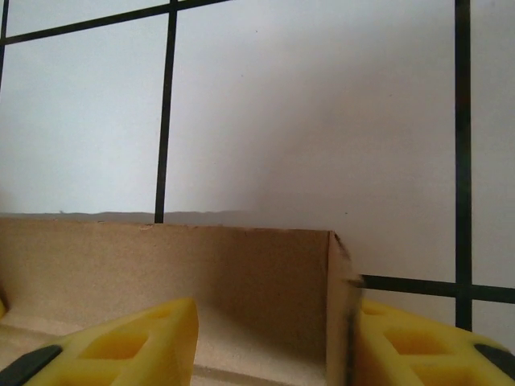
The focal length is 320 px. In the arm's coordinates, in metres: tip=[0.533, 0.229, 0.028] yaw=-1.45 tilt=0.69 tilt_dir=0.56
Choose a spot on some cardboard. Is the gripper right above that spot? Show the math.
Cardboard: pixel (269, 289)
Where the gripper would land: (272, 308)
Gap right in the picture ≈ 0.000 m
Gap up in the picture ≈ 0.005 m
Picture right, in the arm's axes = (cos(yaw), sin(yaw)) = (cos(-1.45), sin(-1.45)) = (0.121, -0.993)
Picture up, in the arm's axes = (-sin(yaw), cos(yaw)) = (0.993, 0.121)
Move = gap right × picture right + gap up × picture up = 0.000 × (0.121, -0.993) + 0.005 × (0.993, 0.121) = (0.005, 0.001) m
Target = tip + move = (0.533, 0.229) + (0.005, 0.001) = (0.538, 0.230) m
Distance to move = √(0.005² + 0.001²) = 0.005 m
Lined up (within 0.02 m)? 0.005 < 0.02, so yes
